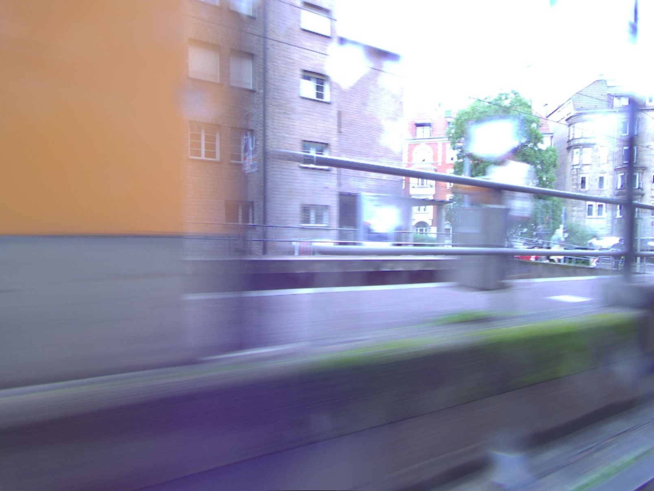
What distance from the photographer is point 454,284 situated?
2.86 meters

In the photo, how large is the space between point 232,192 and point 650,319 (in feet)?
12.1

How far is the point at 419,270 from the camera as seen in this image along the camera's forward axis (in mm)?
14129

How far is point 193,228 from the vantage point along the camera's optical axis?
5.24ft

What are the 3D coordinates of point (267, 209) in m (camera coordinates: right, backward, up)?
(-0.27, -1.81, 0.15)

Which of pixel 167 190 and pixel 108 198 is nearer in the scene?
pixel 108 198

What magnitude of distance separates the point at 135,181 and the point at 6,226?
0.37m

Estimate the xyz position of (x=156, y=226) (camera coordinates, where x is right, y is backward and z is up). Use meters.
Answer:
(-0.66, -1.53, 0.07)

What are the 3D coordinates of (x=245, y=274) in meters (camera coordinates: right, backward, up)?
(-0.35, -1.70, -0.12)

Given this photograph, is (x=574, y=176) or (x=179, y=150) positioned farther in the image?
(x=574, y=176)

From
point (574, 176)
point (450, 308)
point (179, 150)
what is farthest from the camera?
point (574, 176)

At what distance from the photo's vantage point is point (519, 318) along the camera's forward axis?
2937mm

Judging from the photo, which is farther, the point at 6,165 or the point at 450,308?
the point at 450,308

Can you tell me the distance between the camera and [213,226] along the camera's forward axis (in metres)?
1.66

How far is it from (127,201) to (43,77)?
0.41 m

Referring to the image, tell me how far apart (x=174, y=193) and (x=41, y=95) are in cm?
48

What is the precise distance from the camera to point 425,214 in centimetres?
5755

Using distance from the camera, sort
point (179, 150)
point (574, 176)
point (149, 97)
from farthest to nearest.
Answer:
point (574, 176), point (179, 150), point (149, 97)

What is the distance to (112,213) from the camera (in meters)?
1.29

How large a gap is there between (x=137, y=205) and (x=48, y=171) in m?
0.26

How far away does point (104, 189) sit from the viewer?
4.13 feet

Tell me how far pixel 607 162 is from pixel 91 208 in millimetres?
65145

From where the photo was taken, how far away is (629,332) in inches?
129
